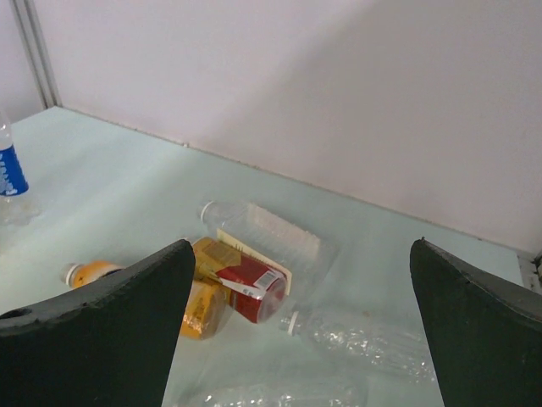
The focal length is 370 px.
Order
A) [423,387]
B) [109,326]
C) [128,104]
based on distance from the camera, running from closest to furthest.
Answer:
1. [109,326]
2. [423,387]
3. [128,104]

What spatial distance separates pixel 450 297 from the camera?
102mm

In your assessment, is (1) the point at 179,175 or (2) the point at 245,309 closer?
(2) the point at 245,309

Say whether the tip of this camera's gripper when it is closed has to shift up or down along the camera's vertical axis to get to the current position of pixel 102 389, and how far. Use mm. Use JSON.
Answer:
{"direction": "down", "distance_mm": 25}

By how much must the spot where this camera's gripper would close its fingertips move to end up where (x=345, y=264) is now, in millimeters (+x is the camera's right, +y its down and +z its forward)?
(116, 85, 462)

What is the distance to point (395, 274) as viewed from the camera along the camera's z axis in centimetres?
60.2

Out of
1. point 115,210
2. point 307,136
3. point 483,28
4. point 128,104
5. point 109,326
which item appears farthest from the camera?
point 128,104

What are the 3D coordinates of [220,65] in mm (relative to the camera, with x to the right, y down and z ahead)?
(-98, -272, 730)

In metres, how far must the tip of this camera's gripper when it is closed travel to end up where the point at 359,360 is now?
0.390

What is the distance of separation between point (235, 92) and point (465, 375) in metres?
0.720

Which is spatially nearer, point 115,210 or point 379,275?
point 379,275

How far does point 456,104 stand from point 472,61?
0.072 meters

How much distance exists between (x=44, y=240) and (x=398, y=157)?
2.044 ft

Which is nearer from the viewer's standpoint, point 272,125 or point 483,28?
point 483,28

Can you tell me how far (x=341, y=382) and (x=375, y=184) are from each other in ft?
1.357

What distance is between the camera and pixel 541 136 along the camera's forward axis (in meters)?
0.572

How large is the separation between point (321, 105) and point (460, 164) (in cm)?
28.3

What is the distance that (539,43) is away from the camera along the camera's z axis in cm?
50.7

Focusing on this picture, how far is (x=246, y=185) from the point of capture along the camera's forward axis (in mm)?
761

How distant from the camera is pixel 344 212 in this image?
2.366 ft

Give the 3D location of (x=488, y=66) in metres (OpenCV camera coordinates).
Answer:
(0.346, -0.218, 0.550)

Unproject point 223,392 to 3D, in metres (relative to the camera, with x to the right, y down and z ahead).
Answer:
(-0.055, 0.222, 0.433)

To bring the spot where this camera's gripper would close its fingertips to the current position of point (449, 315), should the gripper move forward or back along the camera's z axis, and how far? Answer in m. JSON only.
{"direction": "back", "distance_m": 0.046}

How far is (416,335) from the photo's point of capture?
505 millimetres

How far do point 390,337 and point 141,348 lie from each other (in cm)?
47.2

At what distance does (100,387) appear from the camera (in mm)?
86

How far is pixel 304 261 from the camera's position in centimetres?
53.3
